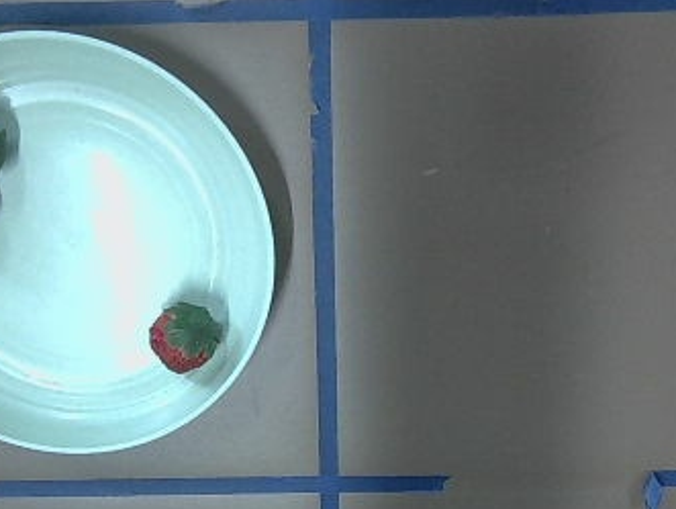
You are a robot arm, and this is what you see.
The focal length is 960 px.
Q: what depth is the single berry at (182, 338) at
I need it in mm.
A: approximately 438 millimetres
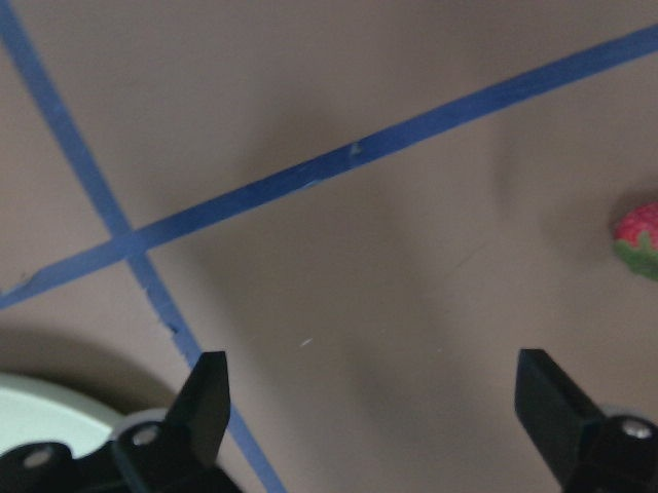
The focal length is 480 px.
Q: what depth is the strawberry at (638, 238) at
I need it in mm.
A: approximately 186 millimetres
